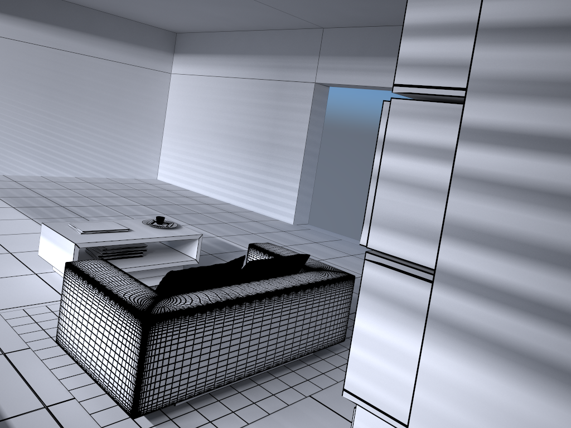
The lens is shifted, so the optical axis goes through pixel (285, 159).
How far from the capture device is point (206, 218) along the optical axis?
7177 mm

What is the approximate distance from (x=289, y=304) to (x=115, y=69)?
757 centimetres

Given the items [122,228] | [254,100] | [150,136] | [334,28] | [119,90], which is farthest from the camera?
[150,136]

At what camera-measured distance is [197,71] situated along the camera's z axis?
31.3 ft

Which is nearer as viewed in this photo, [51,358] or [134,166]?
[51,358]

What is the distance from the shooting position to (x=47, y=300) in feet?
11.6

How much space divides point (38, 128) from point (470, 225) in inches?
346

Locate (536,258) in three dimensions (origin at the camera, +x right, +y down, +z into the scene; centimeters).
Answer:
(45, 18, 87)

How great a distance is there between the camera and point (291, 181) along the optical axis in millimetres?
7721

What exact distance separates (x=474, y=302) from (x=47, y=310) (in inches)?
128

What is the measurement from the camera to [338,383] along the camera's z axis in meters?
2.98

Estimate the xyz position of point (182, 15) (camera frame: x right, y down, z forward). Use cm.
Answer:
(-172, -239, 818)

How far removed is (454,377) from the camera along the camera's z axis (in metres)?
0.96

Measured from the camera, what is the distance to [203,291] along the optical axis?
104 inches

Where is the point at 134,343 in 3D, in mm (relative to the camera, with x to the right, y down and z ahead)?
(-692, 845, 2253)

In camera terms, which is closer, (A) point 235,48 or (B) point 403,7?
(B) point 403,7

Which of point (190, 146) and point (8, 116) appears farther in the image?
point (190, 146)

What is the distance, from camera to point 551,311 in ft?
2.79

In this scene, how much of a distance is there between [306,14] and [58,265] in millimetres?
4551

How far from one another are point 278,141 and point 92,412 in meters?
5.87

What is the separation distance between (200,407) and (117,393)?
438 mm

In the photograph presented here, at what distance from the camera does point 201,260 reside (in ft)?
16.6

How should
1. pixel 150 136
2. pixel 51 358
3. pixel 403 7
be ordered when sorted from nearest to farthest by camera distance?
pixel 51 358
pixel 403 7
pixel 150 136
